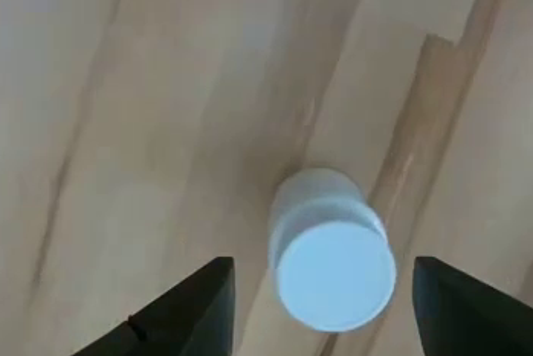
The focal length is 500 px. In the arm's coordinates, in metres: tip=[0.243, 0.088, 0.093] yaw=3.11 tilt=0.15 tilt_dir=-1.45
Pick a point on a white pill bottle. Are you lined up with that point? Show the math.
White pill bottle: at (332, 266)
Where the gripper would land: (328, 240)
Error right in the image ~ 0.001 m
Error up in the image ~ -0.008 m
Image right, in the arm's axes = (cos(yaw), sin(yaw)) = (cos(3.11), sin(3.11)) = (-1.000, 0.032)
Image up, in the arm's axes = (-sin(yaw), cos(yaw)) = (-0.032, -1.000)
Move = error right * image right + error up * image up = 0.001 * (-1.000, 0.032) + (-0.008) * (-0.032, -1.000) = (-0.001, 0.008) m
Target = tip + move = (0.243, 0.088) + (-0.001, 0.008) = (0.242, 0.096) m
Length of the move = sqrt((-0.001)**2 + 0.008**2) = 0.008 m
Lined up (within 0.02 m)? 0.008 < 0.02, so yes
